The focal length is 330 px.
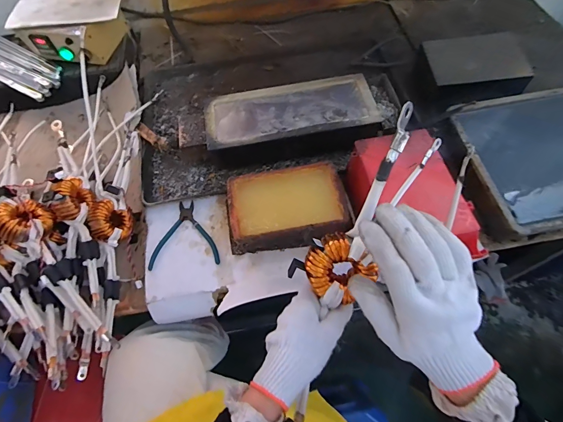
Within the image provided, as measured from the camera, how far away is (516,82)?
698 millimetres

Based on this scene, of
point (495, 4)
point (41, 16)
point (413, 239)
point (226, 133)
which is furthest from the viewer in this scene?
point (495, 4)

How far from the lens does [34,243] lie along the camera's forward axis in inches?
21.48

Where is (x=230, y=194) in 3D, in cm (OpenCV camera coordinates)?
(-9.2, -2.9, 60.2)

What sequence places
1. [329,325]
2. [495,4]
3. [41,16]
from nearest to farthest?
[329,325] → [41,16] → [495,4]

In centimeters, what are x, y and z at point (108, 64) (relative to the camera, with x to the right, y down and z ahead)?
(-43.6, -37.0, 84.2)

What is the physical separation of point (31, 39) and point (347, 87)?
0.754 metres

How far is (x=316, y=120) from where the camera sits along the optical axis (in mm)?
650

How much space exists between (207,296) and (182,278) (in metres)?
0.057

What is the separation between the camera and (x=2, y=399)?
20.97 inches

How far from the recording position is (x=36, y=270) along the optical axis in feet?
1.776

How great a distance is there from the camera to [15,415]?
1.817 ft

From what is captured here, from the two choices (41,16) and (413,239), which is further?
(41,16)

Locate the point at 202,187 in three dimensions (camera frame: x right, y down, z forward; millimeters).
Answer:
(-162, -48, 684)

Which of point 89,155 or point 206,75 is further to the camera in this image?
point 206,75

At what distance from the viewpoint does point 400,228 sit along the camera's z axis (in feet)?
0.873

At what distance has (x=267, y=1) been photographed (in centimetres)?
95.0

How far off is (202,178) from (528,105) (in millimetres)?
697

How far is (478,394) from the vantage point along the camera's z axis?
27.9 cm

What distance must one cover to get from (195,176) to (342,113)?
328mm

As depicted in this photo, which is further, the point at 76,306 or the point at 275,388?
the point at 76,306

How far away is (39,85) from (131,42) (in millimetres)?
277

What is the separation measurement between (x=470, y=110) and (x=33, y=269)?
2.744 feet
